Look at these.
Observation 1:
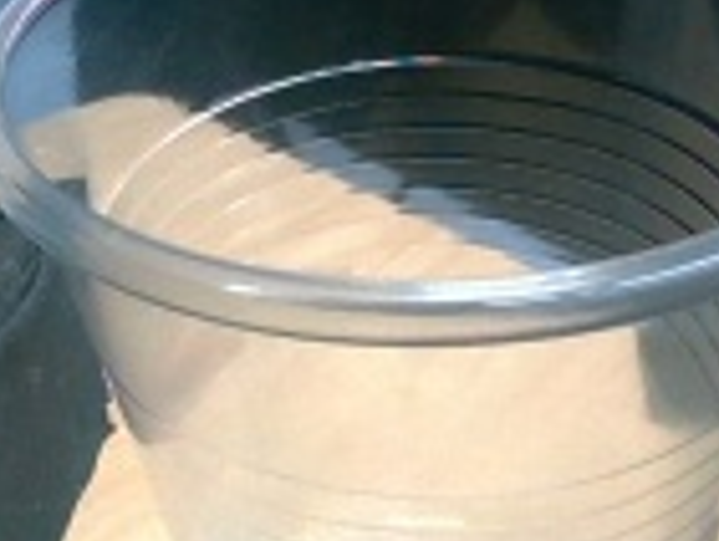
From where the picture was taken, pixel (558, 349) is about 67 mm away.
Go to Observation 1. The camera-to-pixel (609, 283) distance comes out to 65 mm.
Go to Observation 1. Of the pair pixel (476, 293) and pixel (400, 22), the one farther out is pixel (400, 22).
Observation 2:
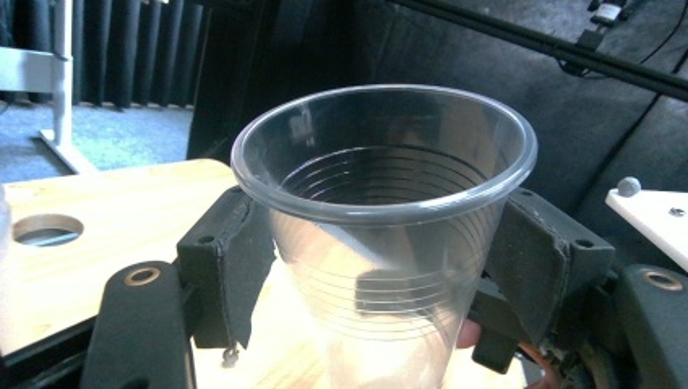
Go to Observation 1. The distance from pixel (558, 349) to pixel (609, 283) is 5 mm.
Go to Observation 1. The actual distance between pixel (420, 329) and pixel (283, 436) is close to 14 mm.
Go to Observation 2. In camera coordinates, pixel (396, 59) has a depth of 1167 mm.
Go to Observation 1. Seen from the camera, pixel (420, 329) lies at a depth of 65 mm.
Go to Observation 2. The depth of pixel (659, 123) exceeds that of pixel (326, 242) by 729 mm.
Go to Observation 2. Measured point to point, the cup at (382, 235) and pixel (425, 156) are 65 mm apart.
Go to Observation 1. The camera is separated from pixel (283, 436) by 74 mm.
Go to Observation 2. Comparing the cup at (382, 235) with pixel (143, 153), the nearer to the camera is the cup at (382, 235).
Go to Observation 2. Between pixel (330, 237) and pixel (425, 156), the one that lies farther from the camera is pixel (425, 156).
